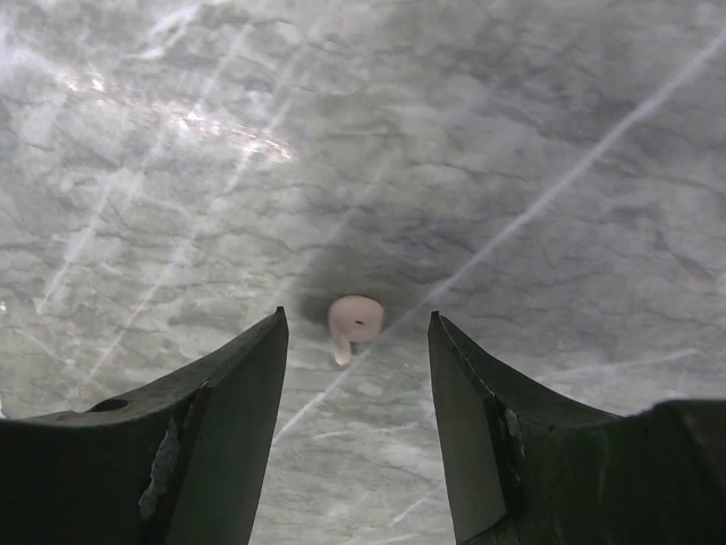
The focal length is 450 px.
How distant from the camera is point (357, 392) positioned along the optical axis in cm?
17.8

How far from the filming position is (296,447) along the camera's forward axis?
198 millimetres

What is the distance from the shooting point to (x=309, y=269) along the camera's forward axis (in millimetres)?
152

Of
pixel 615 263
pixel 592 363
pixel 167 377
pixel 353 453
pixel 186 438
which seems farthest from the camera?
pixel 353 453

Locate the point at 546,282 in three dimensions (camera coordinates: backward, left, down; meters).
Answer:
(-0.148, -0.058, 0.004)

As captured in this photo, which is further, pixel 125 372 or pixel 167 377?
pixel 125 372

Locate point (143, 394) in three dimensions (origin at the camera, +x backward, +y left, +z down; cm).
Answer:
(-8.1, 4.2, 2.3)

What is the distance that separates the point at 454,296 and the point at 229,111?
0.300ft

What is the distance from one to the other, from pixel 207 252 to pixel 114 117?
0.049 metres

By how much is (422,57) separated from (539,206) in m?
0.055

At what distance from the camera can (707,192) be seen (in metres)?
0.129

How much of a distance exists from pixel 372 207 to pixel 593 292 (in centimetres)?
7.9

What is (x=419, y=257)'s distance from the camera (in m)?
0.146

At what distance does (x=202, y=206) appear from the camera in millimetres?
143

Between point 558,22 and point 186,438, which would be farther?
point 558,22

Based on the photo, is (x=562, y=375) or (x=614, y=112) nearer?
(x=614, y=112)

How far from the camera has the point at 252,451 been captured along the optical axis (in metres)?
0.108

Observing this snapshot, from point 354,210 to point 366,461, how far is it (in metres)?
0.120

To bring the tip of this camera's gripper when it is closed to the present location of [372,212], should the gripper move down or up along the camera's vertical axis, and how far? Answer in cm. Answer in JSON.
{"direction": "up", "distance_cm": 3.6}

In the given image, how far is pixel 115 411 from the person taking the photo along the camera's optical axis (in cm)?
6.9

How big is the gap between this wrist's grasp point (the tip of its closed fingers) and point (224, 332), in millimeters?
54

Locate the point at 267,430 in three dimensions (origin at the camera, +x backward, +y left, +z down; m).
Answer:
(-0.123, 0.029, 0.044)

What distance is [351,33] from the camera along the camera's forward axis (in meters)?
0.115

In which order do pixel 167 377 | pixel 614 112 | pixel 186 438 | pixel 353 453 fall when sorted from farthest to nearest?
1. pixel 353 453
2. pixel 614 112
3. pixel 167 377
4. pixel 186 438

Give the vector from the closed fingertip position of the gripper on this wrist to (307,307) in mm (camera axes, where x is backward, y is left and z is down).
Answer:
(-10, 17, -5)

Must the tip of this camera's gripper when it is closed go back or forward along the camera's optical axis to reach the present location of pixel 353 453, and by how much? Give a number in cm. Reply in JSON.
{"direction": "forward", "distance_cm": 4.8}

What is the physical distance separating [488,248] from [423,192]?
28 millimetres
